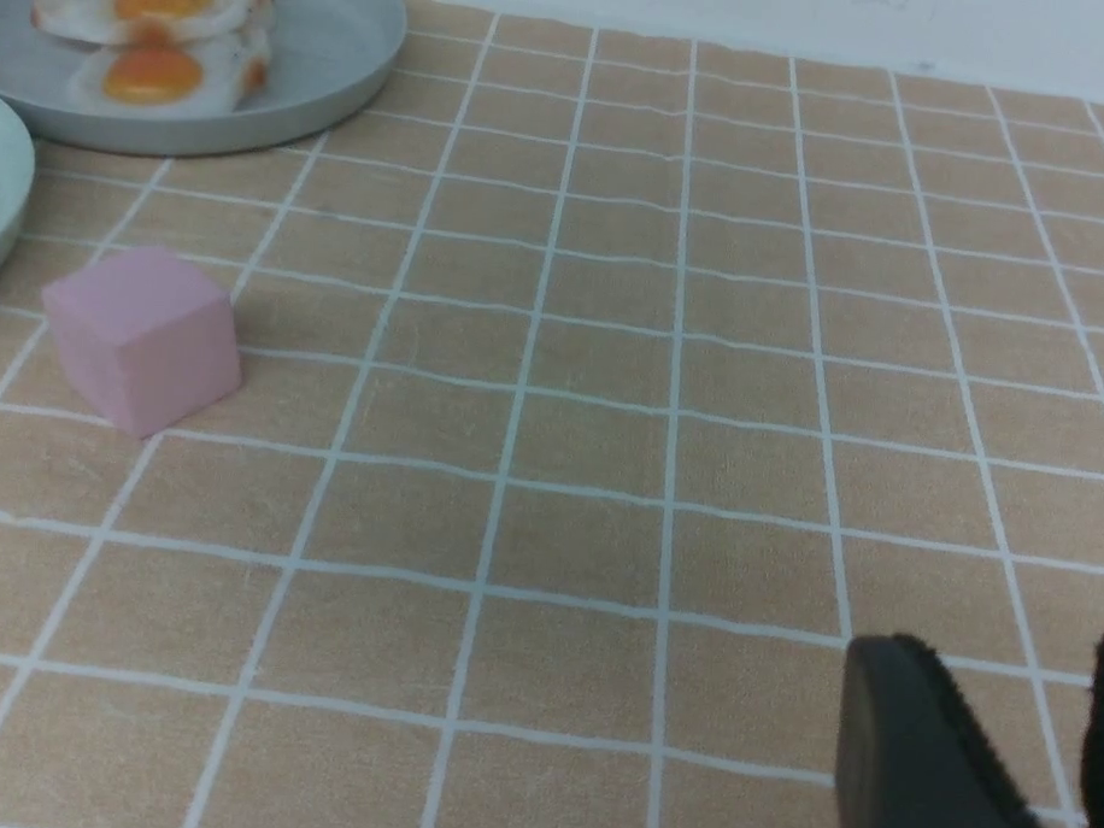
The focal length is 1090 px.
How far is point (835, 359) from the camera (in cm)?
36.2
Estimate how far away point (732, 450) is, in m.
0.325
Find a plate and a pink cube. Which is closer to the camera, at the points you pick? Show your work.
Plate: at (338, 37), depth ~ 48.0 cm
Pink cube: at (140, 311), depth ~ 28.8 cm
Comparison: 28.8 < 48.0
Answer: pink cube
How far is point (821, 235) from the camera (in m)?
0.416
